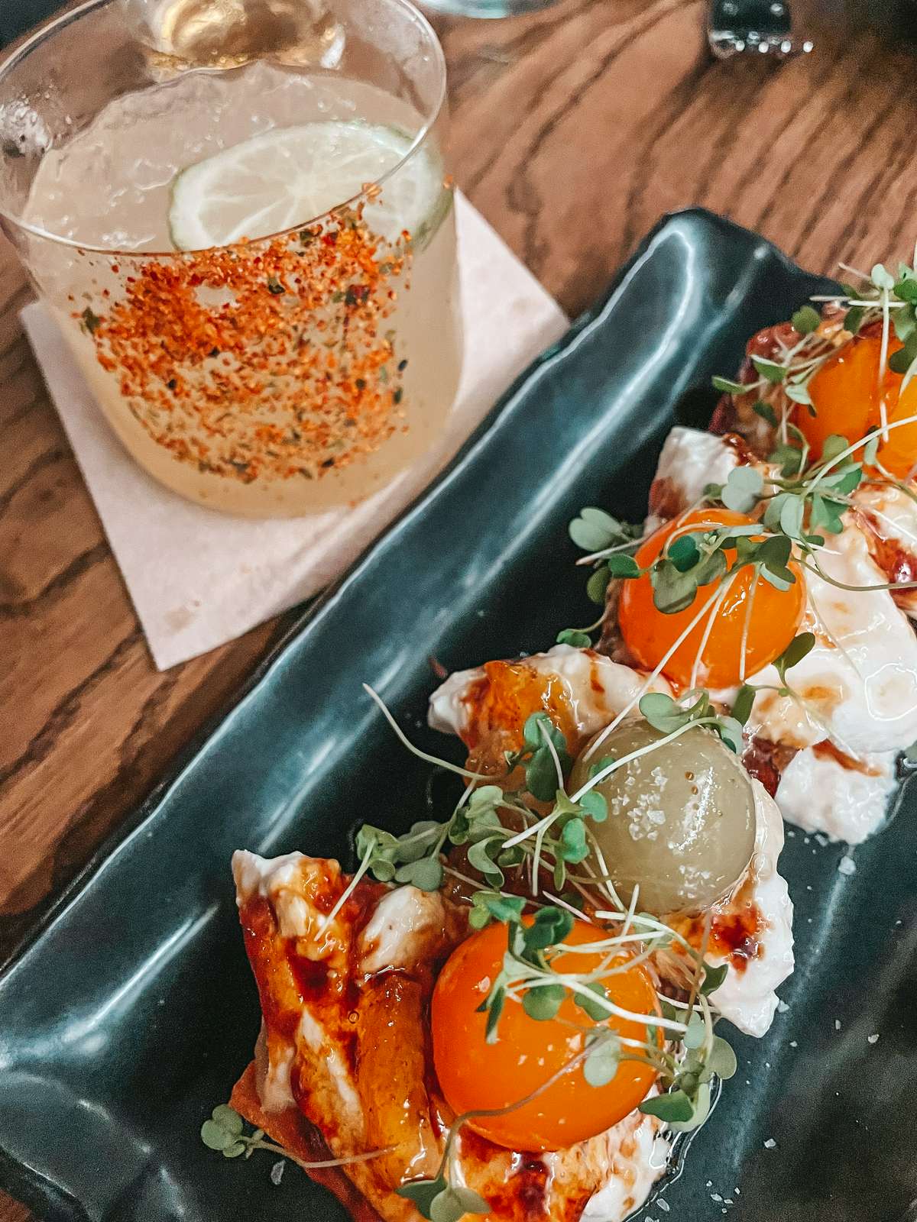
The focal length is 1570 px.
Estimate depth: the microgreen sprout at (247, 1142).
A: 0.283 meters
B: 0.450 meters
A: 0.283 meters
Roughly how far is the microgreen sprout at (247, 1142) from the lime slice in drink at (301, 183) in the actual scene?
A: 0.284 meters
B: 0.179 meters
B: 0.179 meters
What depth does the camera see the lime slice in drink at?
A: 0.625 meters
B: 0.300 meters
B: 0.300 meters
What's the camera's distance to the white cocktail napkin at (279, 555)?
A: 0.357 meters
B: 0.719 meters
A: 0.357 meters
